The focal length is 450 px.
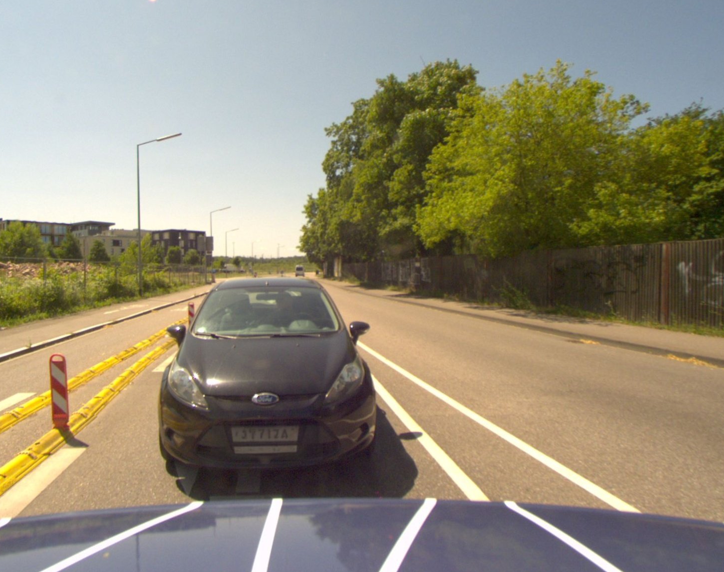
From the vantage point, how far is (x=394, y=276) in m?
31.7

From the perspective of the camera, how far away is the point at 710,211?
2201 inches

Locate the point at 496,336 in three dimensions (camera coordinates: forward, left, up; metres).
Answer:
(12.42, -3.24, -1.24)

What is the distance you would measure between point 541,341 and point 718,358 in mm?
3239

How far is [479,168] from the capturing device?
50.8 feet

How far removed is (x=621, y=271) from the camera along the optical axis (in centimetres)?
1370

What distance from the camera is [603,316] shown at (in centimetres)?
1428

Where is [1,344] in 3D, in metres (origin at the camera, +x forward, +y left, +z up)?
(8.98, 8.19, -1.34)

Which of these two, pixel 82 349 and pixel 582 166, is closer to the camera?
pixel 82 349

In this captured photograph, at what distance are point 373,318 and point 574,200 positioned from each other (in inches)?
282

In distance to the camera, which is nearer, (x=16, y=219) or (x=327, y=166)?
(x=327, y=166)

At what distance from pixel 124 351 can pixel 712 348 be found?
38.5 ft

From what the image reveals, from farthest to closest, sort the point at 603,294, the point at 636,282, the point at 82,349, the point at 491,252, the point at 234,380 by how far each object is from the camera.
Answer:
the point at 491,252, the point at 603,294, the point at 636,282, the point at 82,349, the point at 234,380

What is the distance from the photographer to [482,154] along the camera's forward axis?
1550 cm

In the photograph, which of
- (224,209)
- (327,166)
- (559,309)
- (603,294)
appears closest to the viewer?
(603,294)

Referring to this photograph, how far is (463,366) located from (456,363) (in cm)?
30

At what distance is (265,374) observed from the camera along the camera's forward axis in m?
3.28

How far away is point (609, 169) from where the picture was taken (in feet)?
53.7

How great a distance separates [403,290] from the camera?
28.2m

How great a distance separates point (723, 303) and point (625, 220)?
10.7ft

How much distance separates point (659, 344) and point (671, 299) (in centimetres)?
207

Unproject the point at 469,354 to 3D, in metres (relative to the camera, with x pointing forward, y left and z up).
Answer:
(9.65, -2.01, -1.34)
